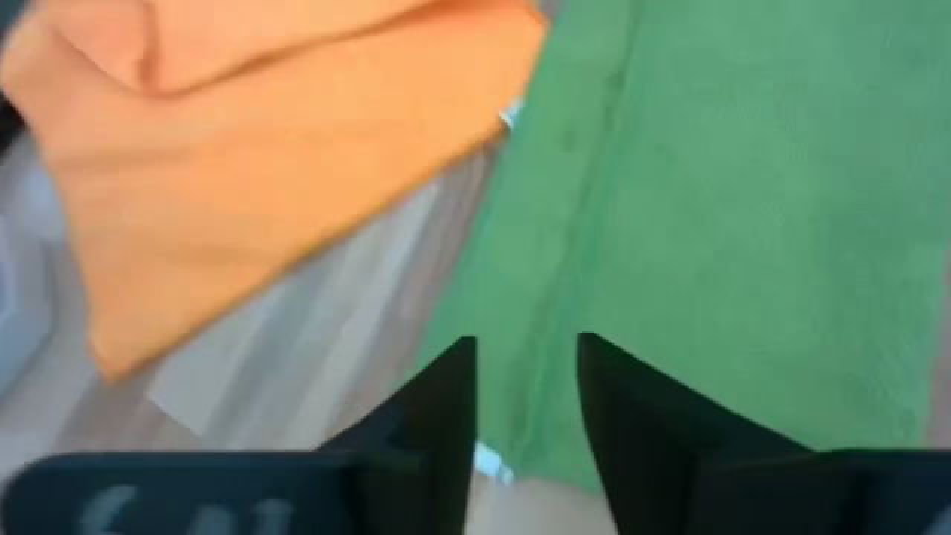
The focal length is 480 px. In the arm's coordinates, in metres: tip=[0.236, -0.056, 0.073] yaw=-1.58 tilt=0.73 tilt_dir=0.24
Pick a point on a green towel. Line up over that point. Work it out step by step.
Green towel: at (711, 225)
Going straight down, the gripper lands at: (554, 396)
Offset right in the image ≈ 0.066 m
Offset up in the image ≈ 0.065 m
Image right, in the arm's axes = (cos(yaw), sin(yaw)) = (cos(-1.58), sin(-1.58)) = (-0.009, -1.000)
Image up, in the arm's axes = (-sin(yaw), cos(yaw)) = (1.000, -0.009)
Move = offset right × image right + offset up × image up = 0.066 × (-0.009, -1.000) + 0.065 × (1.000, -0.009) = (0.064, -0.067) m
Goal = tip + move = (0.236, -0.056) + (0.064, -0.067) = (0.300, -0.123) m
Length of the move = √(0.064² + (-0.067)²) = 0.093 m
Lined up before moving (within 0.02 m)? 0.093 ≥ 0.02, so no
